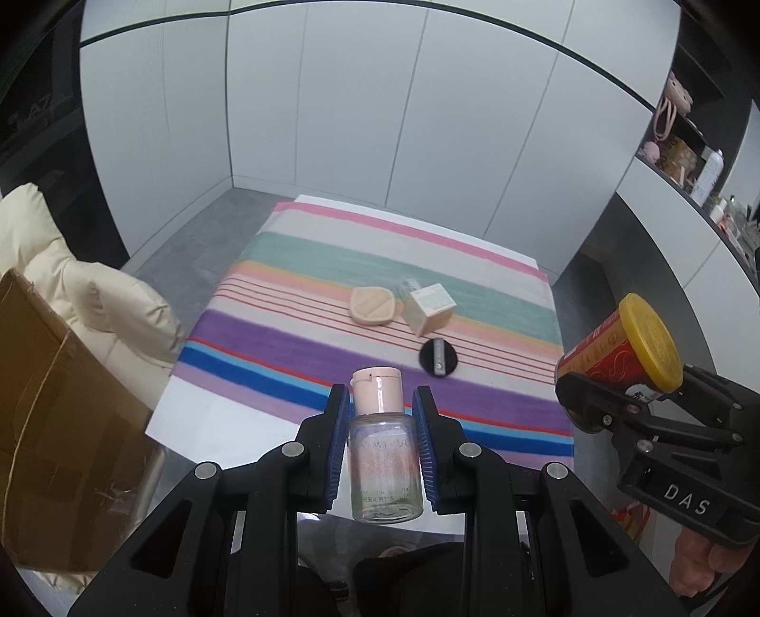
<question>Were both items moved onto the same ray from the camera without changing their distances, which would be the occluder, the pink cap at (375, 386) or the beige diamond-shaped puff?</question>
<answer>The pink cap.</answer>
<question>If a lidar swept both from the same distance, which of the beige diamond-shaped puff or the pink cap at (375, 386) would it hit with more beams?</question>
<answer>The beige diamond-shaped puff.</answer>
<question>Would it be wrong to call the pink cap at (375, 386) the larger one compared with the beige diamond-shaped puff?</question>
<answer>Yes.</answer>
